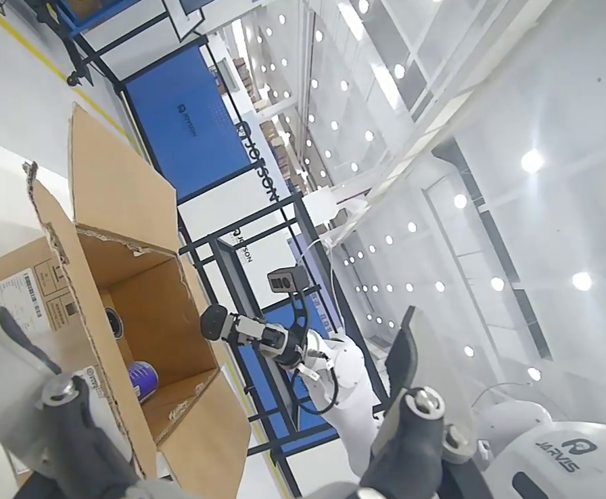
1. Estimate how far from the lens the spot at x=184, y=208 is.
~3385 millimeters
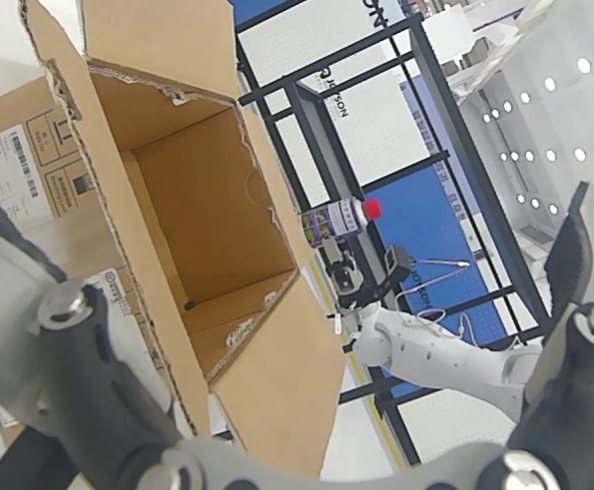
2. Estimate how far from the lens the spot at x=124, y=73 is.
~357 millimeters
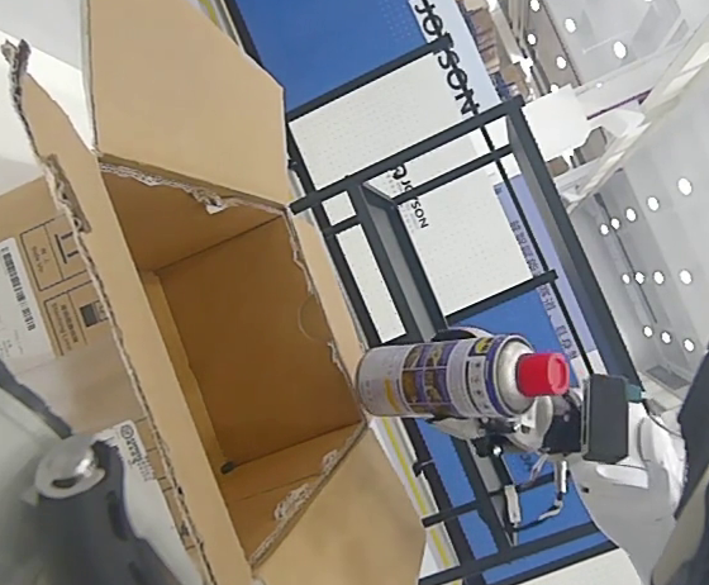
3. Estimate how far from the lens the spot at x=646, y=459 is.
~561 millimeters
